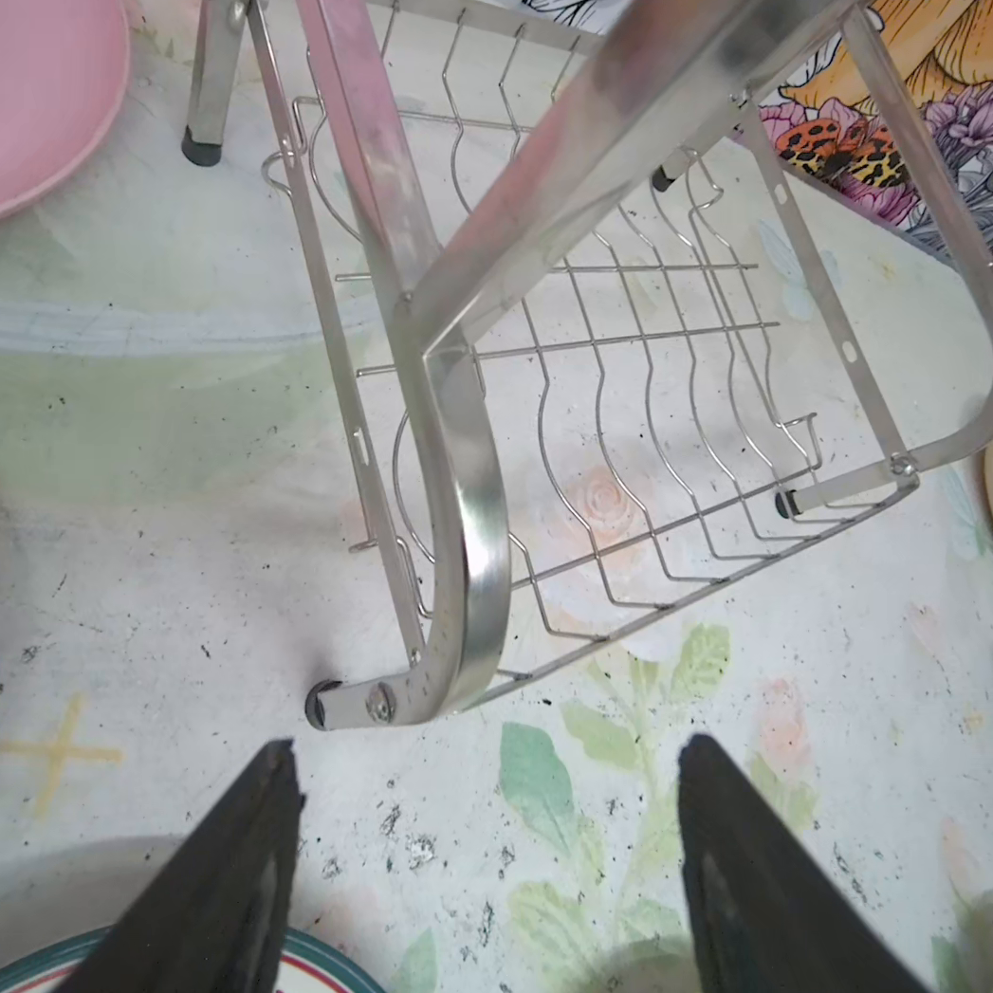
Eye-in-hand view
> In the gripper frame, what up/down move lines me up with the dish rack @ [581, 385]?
5.8 cm down
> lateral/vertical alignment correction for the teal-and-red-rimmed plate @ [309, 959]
5.3 cm to the left, then 13.2 cm down
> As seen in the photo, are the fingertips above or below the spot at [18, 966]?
above
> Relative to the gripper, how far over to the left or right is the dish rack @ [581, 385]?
5.3 cm to the right
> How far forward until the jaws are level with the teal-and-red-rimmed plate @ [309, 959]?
~4.1 cm
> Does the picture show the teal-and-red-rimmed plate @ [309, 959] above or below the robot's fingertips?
below
